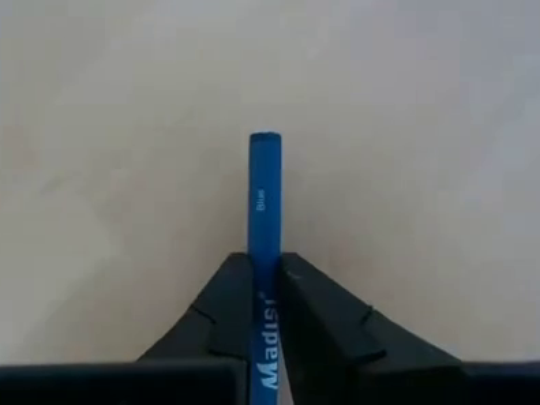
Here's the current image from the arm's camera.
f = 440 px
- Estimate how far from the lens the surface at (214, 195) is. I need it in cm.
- around 11.9 centimeters
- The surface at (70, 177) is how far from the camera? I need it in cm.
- around 11.7 centimeters
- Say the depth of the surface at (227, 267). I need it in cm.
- around 9.5 centimeters
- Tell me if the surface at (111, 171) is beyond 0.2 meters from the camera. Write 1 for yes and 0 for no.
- 0
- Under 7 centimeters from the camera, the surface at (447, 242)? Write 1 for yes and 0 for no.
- 0
